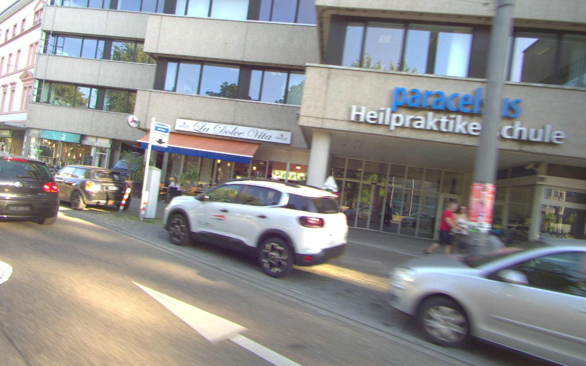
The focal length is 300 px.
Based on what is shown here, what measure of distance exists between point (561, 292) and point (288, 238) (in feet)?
12.6

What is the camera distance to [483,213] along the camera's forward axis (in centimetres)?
672

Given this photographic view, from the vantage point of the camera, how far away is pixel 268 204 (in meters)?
5.68

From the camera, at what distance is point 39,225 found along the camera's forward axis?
691 centimetres

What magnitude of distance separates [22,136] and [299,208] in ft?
114

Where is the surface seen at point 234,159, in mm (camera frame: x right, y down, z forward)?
(-2790, -1423, 14139)

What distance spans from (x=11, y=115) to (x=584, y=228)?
4184 centimetres

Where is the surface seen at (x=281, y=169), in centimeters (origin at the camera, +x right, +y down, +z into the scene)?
(-75, -124, 1793)

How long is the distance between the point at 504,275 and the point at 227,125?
45.1ft

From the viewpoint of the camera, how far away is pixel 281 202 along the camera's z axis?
18.1 ft

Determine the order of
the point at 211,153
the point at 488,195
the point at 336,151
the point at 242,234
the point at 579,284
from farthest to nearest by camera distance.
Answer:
the point at 336,151
the point at 211,153
the point at 488,195
the point at 242,234
the point at 579,284

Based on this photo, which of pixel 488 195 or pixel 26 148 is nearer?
pixel 488 195

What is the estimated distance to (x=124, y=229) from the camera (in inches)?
309

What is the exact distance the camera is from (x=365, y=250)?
908 centimetres

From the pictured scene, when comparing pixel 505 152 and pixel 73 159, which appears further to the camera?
pixel 73 159

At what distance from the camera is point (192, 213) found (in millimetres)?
6624

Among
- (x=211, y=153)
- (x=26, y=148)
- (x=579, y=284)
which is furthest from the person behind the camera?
(x=26, y=148)

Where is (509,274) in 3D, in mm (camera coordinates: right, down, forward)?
(2293, 857, 3203)

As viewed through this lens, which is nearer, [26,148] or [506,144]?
[506,144]

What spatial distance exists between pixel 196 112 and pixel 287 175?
5670 mm

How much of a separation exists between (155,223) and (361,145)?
790 centimetres

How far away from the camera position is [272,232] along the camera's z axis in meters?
5.46

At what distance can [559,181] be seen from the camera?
10061mm
